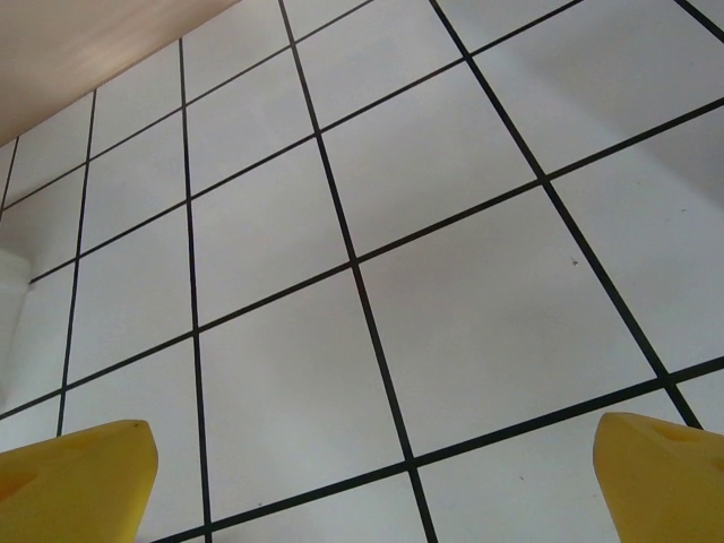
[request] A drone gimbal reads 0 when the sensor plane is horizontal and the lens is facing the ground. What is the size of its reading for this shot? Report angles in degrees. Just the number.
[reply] 33
